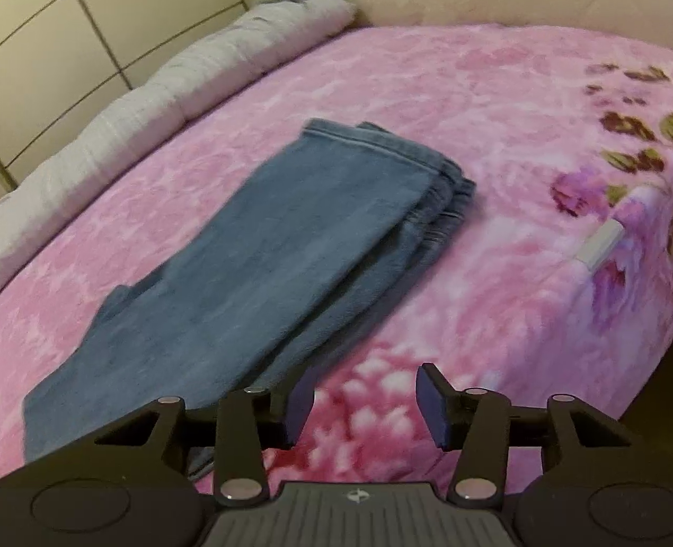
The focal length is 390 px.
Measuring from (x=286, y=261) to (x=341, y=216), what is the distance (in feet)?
0.17

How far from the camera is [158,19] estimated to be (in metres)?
1.69

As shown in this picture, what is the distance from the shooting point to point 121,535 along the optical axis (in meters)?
0.04

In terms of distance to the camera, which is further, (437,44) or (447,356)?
(437,44)

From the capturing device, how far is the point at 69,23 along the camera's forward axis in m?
1.43

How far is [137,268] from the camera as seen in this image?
48.5 centimetres

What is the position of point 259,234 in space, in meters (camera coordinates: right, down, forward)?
(-0.063, -0.032, 0.320)

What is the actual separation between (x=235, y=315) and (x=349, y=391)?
0.10 meters

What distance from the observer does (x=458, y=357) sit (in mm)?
214

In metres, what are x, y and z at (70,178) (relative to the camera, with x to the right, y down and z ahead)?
(-0.661, -0.236, 0.799)

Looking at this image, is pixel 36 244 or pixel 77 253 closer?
pixel 77 253

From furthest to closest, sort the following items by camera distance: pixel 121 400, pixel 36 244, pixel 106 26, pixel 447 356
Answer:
pixel 106 26 → pixel 36 244 → pixel 121 400 → pixel 447 356

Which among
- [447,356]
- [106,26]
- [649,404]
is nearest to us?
[447,356]

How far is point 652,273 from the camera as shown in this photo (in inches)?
10.24

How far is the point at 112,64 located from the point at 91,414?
2145 mm

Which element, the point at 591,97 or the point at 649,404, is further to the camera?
the point at 649,404

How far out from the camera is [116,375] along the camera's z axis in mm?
299

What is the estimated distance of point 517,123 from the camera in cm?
35.6

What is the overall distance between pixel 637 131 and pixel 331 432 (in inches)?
14.17

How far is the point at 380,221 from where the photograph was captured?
262mm

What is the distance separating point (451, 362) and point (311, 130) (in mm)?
248

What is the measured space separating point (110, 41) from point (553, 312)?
2.34 meters

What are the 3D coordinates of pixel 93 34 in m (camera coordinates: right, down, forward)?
(-1.330, -1.283, 1.541)
